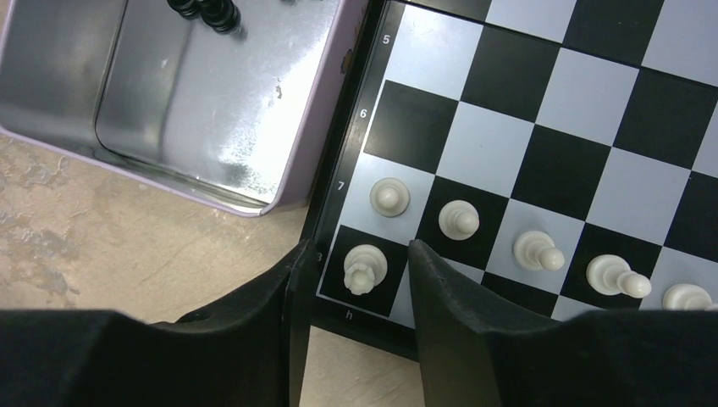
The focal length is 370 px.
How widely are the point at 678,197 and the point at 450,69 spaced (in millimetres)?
104

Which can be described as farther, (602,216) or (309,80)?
(309,80)

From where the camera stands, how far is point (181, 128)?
0.574 ft

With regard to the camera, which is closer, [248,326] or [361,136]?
[248,326]

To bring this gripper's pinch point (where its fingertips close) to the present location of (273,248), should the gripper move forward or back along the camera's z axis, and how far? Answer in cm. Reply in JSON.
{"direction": "forward", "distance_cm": 2.7}

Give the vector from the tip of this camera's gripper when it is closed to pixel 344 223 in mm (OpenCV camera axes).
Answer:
(-8, -9, 6)

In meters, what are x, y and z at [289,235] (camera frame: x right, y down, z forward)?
(-0.037, 0.012, 0.175)

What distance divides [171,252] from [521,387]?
175 mm

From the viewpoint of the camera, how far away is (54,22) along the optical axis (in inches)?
5.70

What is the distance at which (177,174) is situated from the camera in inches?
6.86

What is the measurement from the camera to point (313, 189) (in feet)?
0.537

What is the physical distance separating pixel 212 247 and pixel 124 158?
60 mm

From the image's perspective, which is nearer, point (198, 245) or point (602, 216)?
point (602, 216)

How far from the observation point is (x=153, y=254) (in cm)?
18.2

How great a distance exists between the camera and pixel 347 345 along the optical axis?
0.176m

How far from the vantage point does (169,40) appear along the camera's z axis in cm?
17.4

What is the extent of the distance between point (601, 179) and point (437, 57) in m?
0.082

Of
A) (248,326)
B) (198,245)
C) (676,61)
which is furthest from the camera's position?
(198,245)

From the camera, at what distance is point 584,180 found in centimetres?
14.6

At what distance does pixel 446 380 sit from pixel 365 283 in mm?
51

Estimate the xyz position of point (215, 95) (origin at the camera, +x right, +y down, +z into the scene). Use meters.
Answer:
(-0.071, -0.054, 0.173)

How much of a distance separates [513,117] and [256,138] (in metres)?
0.114

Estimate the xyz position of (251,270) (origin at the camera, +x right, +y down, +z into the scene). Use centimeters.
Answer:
(-5.5, 2.9, 17.8)

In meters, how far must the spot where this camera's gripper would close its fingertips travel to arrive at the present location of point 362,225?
0.010

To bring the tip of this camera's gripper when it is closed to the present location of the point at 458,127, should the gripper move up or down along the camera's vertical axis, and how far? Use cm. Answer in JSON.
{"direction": "up", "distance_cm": 4.9}

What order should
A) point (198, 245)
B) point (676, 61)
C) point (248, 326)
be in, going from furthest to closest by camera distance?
point (198, 245), point (676, 61), point (248, 326)

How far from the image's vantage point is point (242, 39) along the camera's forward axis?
17.2 centimetres
